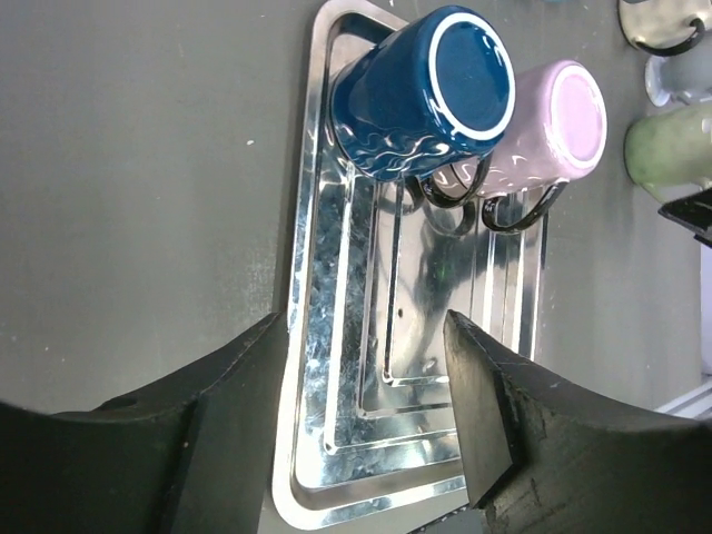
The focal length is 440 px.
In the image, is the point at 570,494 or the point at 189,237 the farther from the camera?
the point at 189,237

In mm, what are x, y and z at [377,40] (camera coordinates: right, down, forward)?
(11, -159, 303)

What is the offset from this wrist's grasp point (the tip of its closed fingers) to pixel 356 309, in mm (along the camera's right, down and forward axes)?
(-4, 10, 152)

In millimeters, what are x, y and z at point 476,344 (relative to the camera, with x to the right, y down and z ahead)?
(29, 19, 110)

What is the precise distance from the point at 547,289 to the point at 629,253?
17.3 centimetres

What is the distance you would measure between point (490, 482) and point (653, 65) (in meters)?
0.63

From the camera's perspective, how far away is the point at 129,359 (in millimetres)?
224

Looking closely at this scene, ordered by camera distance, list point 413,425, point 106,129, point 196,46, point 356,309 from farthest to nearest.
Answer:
point 413,425 > point 356,309 > point 196,46 > point 106,129

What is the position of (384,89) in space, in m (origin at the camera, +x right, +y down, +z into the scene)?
(0.013, -0.100, 0.243)

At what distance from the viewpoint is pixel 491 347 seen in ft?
0.35

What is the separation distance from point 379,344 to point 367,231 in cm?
8.1

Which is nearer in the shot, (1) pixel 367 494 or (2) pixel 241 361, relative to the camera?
(2) pixel 241 361

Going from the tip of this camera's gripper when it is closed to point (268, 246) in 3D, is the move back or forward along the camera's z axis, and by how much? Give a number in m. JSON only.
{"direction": "forward", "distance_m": 0.116}

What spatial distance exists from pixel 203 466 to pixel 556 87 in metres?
0.30

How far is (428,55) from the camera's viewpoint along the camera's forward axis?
0.22m

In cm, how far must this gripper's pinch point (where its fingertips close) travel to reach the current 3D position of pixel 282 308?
13.2

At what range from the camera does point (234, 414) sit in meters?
0.09

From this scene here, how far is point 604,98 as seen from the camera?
48.7cm

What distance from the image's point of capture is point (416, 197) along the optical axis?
0.33 metres

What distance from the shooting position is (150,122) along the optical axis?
0.748 feet

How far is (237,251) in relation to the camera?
255mm

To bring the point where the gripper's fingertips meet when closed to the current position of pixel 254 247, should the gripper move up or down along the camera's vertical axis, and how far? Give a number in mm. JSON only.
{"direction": "up", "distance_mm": 31}

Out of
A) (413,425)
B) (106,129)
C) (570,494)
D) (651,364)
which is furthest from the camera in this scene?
(651,364)

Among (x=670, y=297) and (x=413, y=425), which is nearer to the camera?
(x=413, y=425)

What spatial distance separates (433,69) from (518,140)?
10.3cm

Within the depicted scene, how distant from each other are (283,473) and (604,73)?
522 millimetres

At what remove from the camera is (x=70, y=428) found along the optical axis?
4.3 cm
